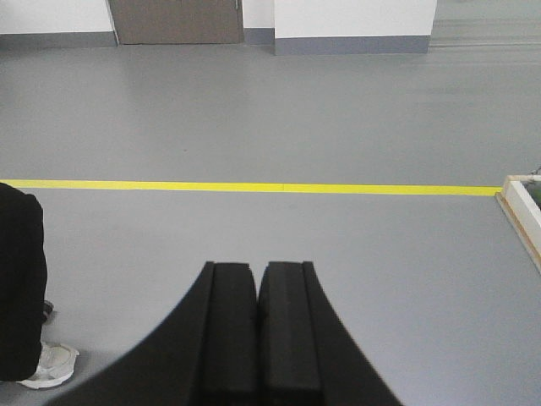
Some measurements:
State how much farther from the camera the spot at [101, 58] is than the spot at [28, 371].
1.97 metres
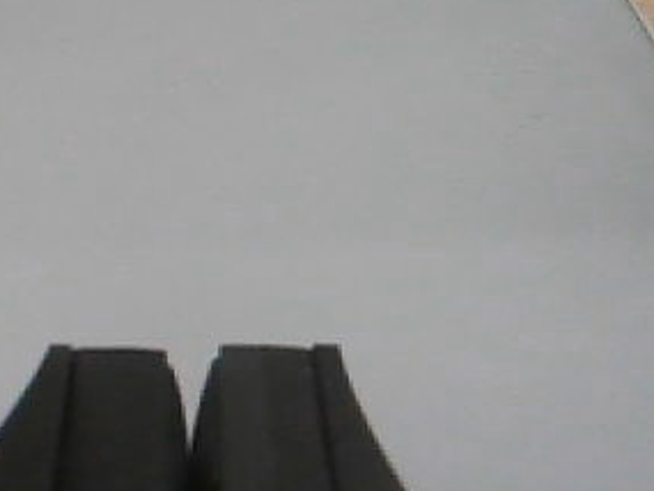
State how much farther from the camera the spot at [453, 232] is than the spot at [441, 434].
0.24 metres
